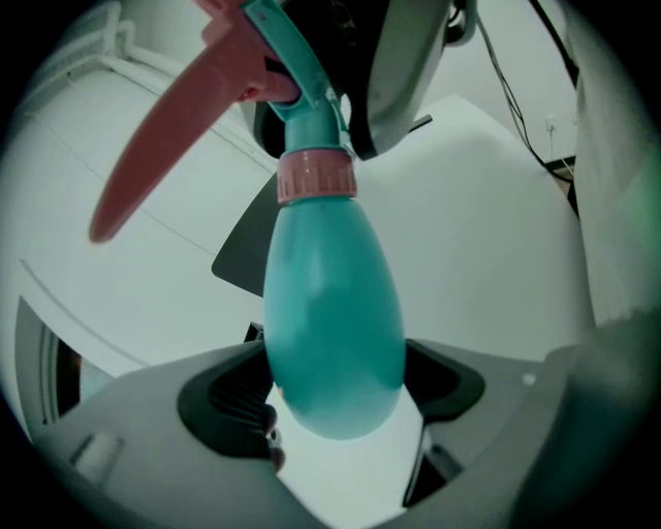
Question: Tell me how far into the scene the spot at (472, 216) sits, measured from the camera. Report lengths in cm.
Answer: Looking through the camera, the spot at (472, 216) is about 19.6 centimeters away.

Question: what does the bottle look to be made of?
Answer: It looks like plastic.

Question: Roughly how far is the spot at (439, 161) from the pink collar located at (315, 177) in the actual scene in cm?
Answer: The actual distance between the spot at (439, 161) and the pink collar located at (315, 177) is close to 40.6 centimeters.

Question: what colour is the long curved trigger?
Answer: The trigger is a dusky pinkish red.

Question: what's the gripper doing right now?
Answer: It seems to be gripping or picking up a spray bottle between its jaws.

